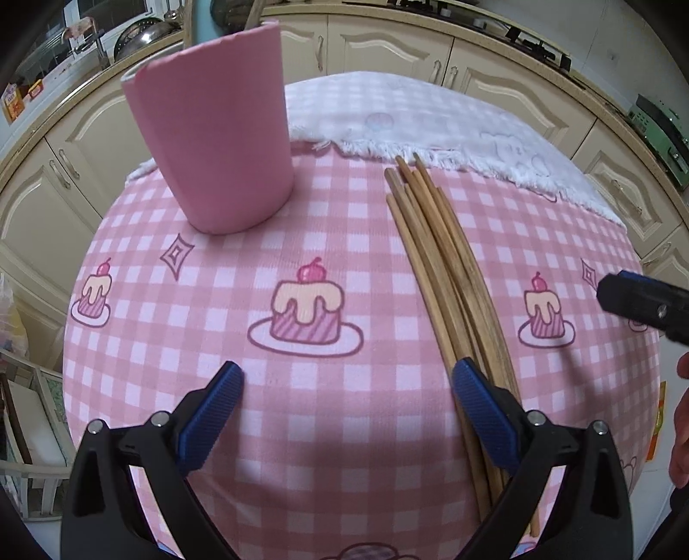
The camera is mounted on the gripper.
- Need depth of the surface at (463, 301) from the camera.
- Roughly 13.1 centimetres.
- How far does the surface at (415, 277) sit from the surface at (451, 107)?
- Roughly 23.7 centimetres.
- The surface at (479, 228) is how far from the camera?
- Roughly 15.7 centimetres.
